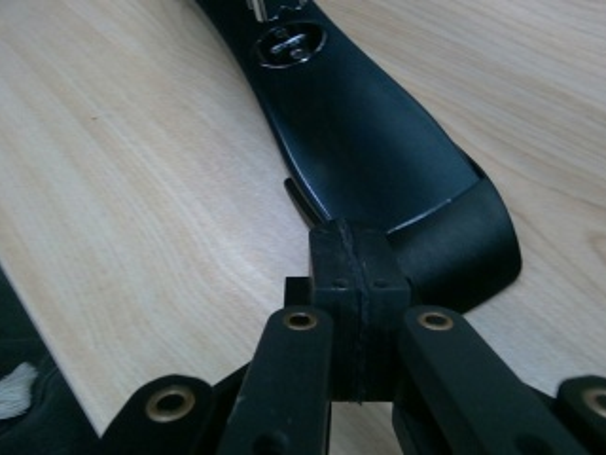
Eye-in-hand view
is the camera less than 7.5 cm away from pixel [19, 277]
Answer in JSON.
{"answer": false}
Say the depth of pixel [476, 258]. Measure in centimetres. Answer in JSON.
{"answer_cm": 9.6}
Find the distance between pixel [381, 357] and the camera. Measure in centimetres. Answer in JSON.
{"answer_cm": 7.4}
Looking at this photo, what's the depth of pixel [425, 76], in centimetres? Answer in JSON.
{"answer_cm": 15.4}
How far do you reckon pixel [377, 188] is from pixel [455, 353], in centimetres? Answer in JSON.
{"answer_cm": 5.1}
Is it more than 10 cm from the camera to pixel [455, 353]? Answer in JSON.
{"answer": false}
